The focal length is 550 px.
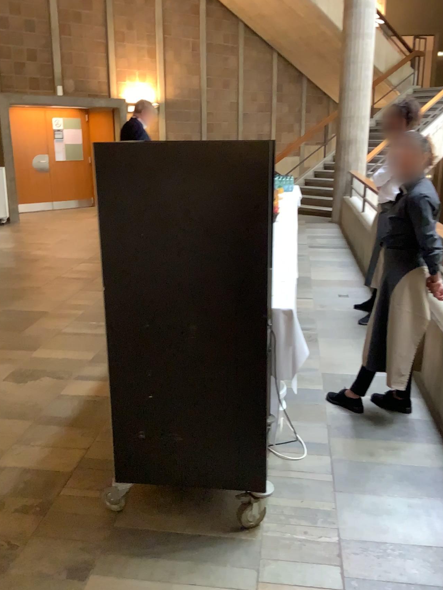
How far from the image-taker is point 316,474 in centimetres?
260

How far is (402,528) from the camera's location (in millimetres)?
2254

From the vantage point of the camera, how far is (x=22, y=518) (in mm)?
2314

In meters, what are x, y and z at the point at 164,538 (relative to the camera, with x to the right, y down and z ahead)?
(-0.22, 0.96, 2.19)

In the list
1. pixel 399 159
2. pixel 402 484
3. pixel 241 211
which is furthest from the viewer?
pixel 399 159

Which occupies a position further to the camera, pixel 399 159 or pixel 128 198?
pixel 399 159

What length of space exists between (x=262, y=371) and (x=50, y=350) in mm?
2439

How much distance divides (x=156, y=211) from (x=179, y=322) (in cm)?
42

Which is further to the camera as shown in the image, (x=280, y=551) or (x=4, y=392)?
(x=4, y=392)

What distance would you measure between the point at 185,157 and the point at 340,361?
2.39 metres

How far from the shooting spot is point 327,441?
288 centimetres

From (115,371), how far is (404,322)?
1.59 m

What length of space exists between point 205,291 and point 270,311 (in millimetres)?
260

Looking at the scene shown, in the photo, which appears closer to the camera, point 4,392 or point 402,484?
point 402,484

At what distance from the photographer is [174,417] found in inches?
85.7

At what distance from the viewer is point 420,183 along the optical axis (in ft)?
9.11

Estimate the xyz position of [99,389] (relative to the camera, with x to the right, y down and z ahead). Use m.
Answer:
(-0.76, 0.59, 3.47)

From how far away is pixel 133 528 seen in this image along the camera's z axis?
2.25m

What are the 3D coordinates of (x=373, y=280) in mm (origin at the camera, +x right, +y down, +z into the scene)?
(823, -76, 2988)

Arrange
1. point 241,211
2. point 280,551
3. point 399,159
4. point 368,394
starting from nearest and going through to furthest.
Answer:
point 241,211, point 280,551, point 399,159, point 368,394

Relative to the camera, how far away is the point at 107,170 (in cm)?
192

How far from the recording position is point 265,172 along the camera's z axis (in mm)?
1875

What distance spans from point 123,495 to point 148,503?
0.39 ft
